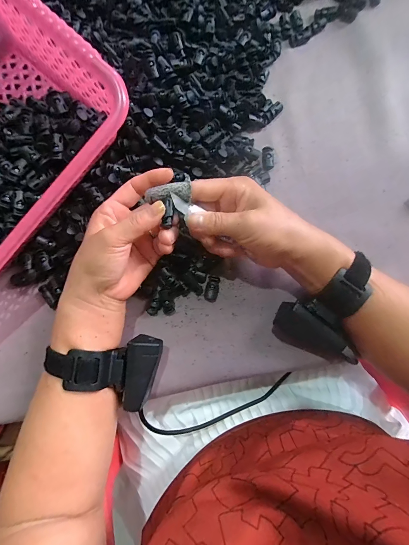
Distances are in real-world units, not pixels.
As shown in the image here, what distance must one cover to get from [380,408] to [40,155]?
1.693ft

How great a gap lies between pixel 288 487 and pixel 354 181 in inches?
13.16

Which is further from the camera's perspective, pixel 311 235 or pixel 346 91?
pixel 346 91

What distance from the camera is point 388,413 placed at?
1.330 feet

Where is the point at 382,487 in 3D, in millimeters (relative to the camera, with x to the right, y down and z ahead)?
(117, 142, 196)

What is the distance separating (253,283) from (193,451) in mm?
220

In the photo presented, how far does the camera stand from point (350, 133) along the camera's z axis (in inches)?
14.99

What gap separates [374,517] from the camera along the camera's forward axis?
17.5cm

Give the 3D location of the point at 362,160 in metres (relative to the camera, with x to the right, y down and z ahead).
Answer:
(0.198, -0.141, 0.373)

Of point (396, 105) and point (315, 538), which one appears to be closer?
point (315, 538)

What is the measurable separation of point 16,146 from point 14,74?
0.10 metres

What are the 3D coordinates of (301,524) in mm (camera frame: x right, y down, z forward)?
(63, 164, 194)

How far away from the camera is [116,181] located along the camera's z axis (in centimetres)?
33.9

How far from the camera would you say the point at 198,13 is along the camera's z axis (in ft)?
1.18

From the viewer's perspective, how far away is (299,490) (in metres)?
0.20

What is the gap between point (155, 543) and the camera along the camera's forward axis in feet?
0.68

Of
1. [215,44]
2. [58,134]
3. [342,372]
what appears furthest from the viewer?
[342,372]

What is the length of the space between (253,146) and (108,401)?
0.34m

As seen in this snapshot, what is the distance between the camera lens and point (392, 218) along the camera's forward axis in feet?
1.18

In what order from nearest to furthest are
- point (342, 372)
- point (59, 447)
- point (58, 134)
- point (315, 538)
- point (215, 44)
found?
point (315, 538) → point (59, 447) → point (58, 134) → point (215, 44) → point (342, 372)

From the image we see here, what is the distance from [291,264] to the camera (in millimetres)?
290

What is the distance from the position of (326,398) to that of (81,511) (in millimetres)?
298

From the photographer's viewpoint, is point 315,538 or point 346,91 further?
point 346,91
